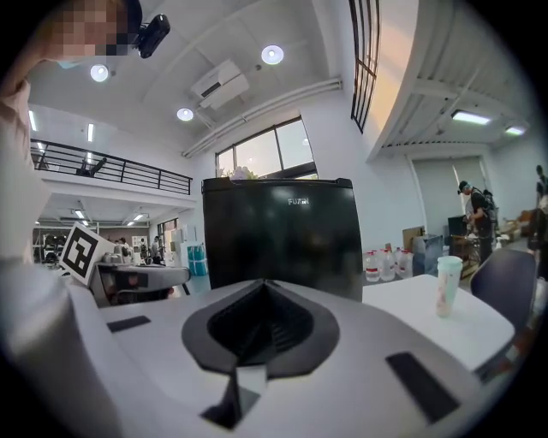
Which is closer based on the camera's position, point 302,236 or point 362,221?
point 302,236

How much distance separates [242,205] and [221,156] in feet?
17.978

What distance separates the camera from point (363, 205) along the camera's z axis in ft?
8.470

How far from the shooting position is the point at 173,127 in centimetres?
399.0

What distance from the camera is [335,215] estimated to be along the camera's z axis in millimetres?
315

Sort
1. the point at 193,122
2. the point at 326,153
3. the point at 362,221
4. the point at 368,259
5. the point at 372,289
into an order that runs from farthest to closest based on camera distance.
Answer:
1. the point at 193,122
2. the point at 326,153
3. the point at 362,221
4. the point at 368,259
5. the point at 372,289

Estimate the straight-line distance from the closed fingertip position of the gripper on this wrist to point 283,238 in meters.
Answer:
0.176

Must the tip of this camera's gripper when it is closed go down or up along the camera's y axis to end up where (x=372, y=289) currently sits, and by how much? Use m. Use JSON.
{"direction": "down", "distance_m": 0.319}

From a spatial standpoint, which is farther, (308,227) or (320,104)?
(320,104)

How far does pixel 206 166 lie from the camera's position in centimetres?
464.9

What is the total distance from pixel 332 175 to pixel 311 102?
2512 mm

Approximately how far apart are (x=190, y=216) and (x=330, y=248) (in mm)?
5631

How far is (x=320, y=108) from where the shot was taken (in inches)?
116.09

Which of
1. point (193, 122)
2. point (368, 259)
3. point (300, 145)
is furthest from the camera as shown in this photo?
point (193, 122)

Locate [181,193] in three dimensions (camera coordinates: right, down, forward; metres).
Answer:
(-3.162, -0.860, 4.204)

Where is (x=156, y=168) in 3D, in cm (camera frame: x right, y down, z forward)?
(-379.6, -165.2, 346.3)

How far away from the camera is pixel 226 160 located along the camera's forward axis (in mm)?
4658

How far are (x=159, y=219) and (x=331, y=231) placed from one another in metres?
7.875

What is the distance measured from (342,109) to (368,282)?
435.5cm

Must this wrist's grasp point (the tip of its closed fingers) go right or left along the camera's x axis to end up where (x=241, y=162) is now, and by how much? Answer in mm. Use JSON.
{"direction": "left", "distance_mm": 934}

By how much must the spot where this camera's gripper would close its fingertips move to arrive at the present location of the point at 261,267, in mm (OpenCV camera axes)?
(-5, 52, 152)

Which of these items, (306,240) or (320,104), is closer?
(306,240)

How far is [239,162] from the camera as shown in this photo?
14.455 ft

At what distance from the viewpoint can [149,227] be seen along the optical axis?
18.644 feet

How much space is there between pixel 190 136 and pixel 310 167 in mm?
5495

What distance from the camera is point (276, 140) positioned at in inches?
149.51

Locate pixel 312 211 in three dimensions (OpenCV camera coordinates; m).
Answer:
(0.109, -0.013, 0.301)
